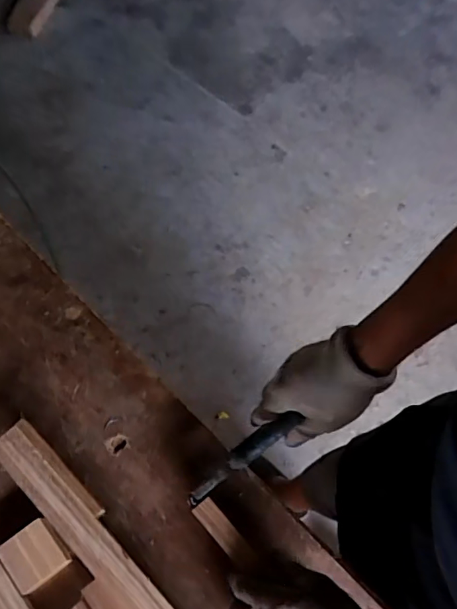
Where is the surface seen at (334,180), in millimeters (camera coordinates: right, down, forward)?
(304, -340, 1643)

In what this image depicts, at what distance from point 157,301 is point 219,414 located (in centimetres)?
38.7

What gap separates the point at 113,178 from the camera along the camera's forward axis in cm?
161.3

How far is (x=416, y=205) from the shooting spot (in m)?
1.577

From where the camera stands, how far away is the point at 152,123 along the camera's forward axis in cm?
170.4

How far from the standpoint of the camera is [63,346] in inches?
25.09

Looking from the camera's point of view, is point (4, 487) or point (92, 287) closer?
point (4, 487)

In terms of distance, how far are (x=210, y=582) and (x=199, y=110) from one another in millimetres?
1509

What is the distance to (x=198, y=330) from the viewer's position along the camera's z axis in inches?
56.45

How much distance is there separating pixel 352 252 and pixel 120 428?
1126 mm

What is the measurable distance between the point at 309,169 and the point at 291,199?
125 mm

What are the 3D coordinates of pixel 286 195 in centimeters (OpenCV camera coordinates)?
(15.8, -29.4, 160.8)

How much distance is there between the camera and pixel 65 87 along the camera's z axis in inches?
64.05

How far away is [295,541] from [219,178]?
126.9 centimetres

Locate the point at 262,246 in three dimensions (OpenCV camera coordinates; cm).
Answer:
(8.8, -14.5, 155.8)

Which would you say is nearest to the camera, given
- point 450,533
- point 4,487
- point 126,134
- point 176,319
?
point 450,533

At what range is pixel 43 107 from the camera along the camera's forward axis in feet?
5.189

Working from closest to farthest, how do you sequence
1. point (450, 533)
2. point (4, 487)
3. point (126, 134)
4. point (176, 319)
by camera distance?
point (450, 533) < point (4, 487) < point (176, 319) < point (126, 134)

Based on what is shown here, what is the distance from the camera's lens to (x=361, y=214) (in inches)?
62.86

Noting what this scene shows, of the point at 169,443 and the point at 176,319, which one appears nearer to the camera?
the point at 169,443

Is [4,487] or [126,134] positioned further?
[126,134]

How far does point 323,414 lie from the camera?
482mm

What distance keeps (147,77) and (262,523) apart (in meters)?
1.573
